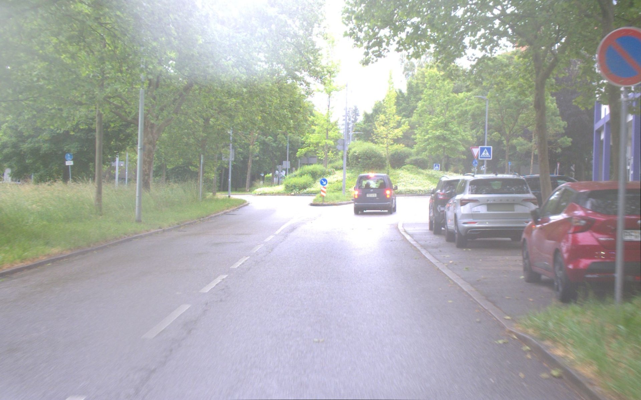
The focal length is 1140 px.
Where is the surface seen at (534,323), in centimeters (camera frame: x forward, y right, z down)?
(1109, 210, 123)

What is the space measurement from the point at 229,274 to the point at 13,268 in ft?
11.7

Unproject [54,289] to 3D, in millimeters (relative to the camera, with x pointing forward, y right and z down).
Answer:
(15654, -3610, 1271)

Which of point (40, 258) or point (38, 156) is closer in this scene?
point (40, 258)

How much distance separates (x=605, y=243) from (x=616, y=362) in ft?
16.6

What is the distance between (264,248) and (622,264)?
12.5 m

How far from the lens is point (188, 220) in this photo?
37.7m

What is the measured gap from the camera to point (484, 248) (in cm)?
2385

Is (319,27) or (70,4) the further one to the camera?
(319,27)

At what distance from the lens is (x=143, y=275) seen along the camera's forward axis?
1786cm

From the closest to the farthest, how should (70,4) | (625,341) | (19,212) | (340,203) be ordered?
(625,341), (70,4), (19,212), (340,203)

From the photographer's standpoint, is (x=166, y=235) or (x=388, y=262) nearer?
(x=388, y=262)

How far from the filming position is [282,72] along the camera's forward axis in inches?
2080

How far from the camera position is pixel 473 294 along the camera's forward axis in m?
15.0

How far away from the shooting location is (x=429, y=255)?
73.1 feet

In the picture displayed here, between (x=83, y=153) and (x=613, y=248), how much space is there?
169 ft

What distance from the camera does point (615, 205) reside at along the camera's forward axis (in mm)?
11489

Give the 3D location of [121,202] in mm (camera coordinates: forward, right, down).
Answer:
(40763, -7025, 247)

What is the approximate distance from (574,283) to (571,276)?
10cm

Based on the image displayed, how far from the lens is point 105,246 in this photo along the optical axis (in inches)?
980

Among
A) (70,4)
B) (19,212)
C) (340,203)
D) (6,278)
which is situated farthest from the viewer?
(340,203)

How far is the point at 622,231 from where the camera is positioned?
13049 millimetres

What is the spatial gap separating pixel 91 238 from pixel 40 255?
5.05 metres
